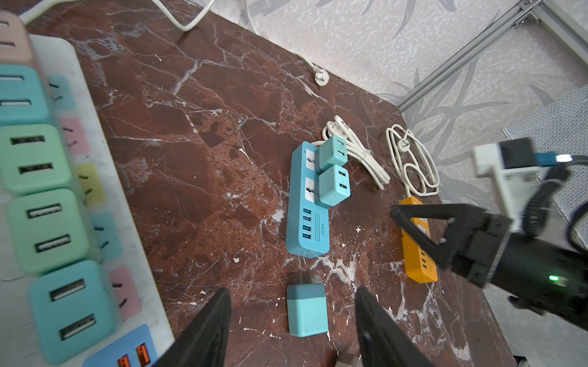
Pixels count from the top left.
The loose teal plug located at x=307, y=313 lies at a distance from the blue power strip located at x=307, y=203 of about 11.9 centimeters.
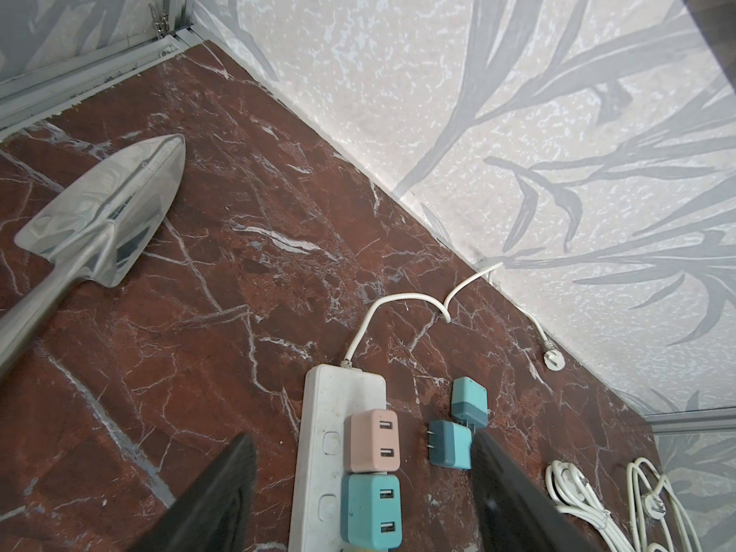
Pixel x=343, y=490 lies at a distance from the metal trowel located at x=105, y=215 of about 28.0 centimeters.
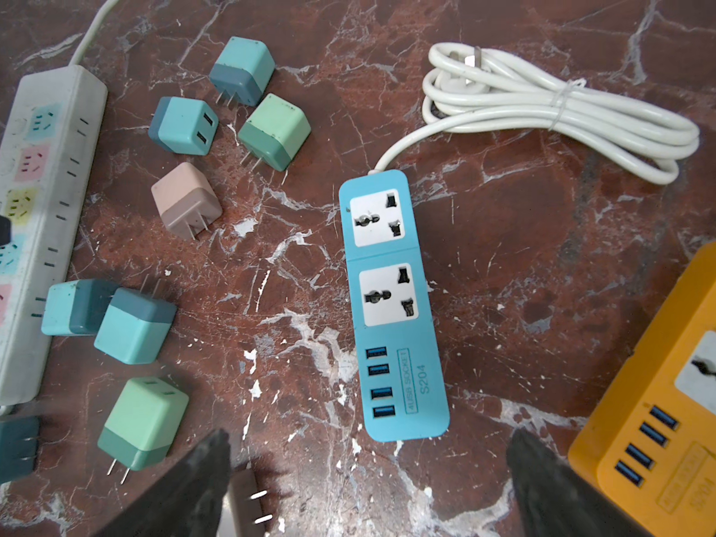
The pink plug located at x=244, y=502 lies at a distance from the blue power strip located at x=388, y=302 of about 15.0 centimeters.
